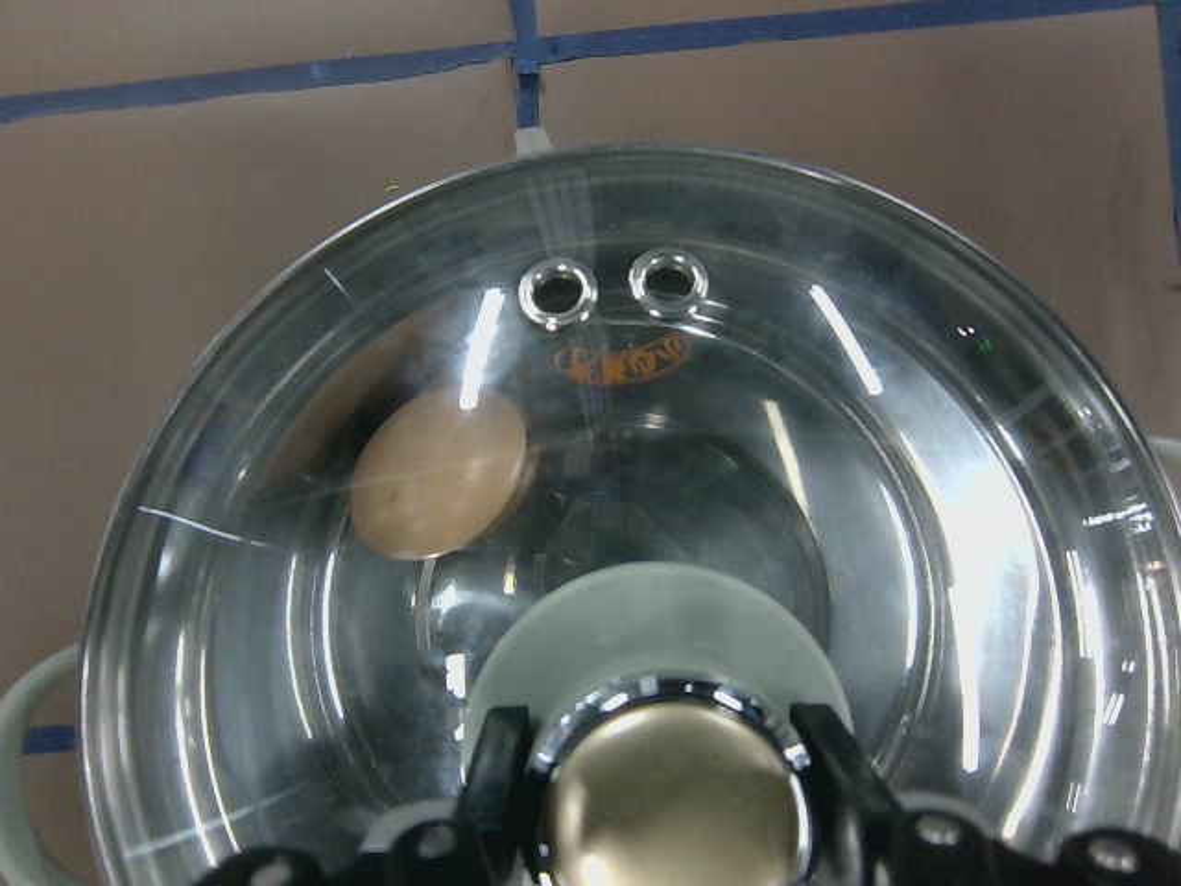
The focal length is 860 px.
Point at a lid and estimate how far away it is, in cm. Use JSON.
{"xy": [563, 368], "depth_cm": 22.3}
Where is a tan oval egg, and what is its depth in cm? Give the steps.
Position in the image: (440, 469)
Endpoints: (355, 474), (521, 474)
Size in pixels = 521 - 355 = 166 px
Physical size: about 4.4 cm
Depth = focal length * physical size / size in pixels = 860 * 4.4 / 166 = 22.8 cm
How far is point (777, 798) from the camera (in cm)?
12.1
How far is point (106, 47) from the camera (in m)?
0.317
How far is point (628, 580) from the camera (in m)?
0.146
